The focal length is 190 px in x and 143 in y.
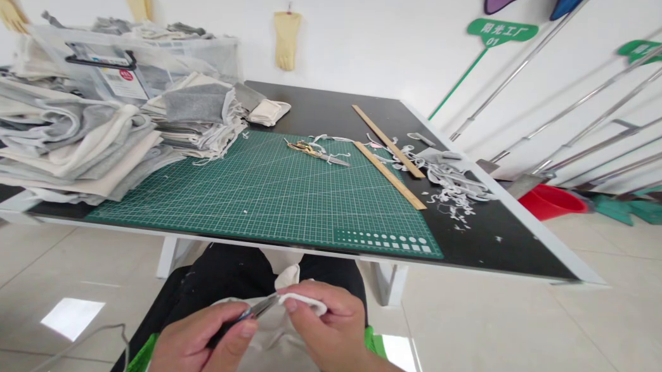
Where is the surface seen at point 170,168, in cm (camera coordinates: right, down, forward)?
(-37.1, -5.1, 39.4)

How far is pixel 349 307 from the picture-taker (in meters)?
0.201

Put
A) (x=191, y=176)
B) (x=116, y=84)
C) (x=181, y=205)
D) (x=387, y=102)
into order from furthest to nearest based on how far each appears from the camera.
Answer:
1. (x=387, y=102)
2. (x=116, y=84)
3. (x=191, y=176)
4. (x=181, y=205)

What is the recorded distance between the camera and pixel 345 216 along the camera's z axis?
1.324 feet

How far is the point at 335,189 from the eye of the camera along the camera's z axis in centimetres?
46.0

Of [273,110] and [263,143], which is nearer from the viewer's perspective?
[263,143]

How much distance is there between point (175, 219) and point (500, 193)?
0.776 m

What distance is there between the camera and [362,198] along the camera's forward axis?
0.458 metres

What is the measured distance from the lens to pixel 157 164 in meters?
0.376

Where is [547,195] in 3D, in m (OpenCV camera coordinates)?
(1.727, 0.086, 1.896)

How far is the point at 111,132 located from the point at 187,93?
0.589ft

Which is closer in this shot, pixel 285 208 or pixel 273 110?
pixel 285 208

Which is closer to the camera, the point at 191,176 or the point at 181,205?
the point at 181,205

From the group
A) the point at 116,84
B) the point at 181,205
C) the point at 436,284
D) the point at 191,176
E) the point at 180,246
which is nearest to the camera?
the point at 181,205

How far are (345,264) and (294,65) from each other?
4.267 ft

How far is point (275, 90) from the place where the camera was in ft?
3.812

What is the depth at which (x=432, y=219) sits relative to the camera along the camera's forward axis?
18.21 inches

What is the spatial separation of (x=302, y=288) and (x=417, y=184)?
468 millimetres

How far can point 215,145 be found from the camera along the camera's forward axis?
46.9 centimetres

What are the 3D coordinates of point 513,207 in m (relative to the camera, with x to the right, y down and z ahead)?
(0.451, 0.067, 0.578)

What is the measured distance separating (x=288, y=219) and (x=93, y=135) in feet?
1.296

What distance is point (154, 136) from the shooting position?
35.6cm

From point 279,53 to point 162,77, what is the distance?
76.1cm
